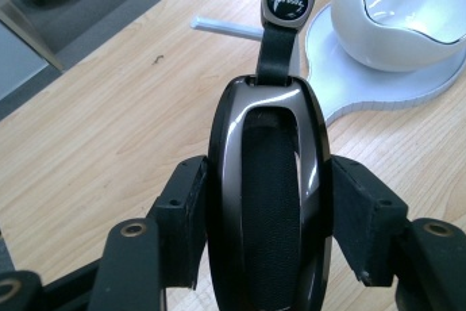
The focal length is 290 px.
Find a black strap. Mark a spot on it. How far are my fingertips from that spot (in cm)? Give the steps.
Where the fingertips would meet: pixel (262, 181), depth ≈ 11.4 cm
Black strap: pixel (278, 50), depth ≈ 9.8 cm
Ahead = object depth − fingertip depth = 9.8 − 11.4 = -1.6 cm
Right of the fingertips ≈ 0.4 cm
Down from the fingertips ≈ -4.5 cm
Straight-line distance = √(ahead² + right² + down²) = √((-1.6)² + 0.4² + (-4.5)²) = 4.8 cm
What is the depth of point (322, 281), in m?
0.095
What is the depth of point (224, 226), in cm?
9.2
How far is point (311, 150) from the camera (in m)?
0.095
